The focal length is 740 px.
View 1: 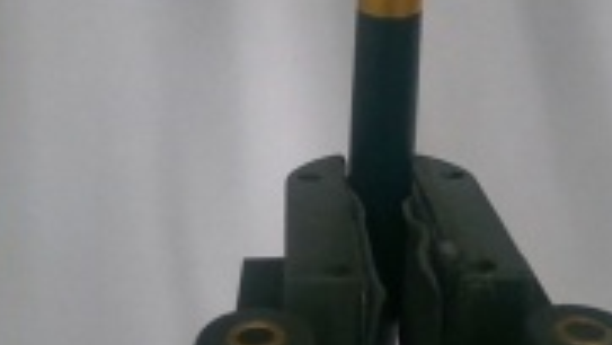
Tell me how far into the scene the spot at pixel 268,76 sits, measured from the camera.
20.4cm.
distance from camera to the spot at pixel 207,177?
19.6cm.
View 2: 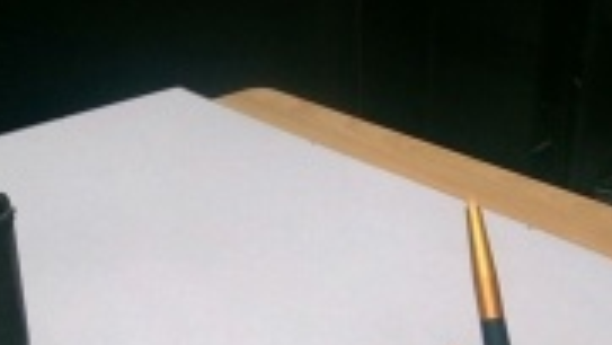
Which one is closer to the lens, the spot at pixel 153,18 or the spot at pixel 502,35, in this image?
The spot at pixel 153,18.
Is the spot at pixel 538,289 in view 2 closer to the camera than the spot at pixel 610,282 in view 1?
No.
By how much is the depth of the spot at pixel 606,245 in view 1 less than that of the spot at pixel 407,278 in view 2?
21.9cm.
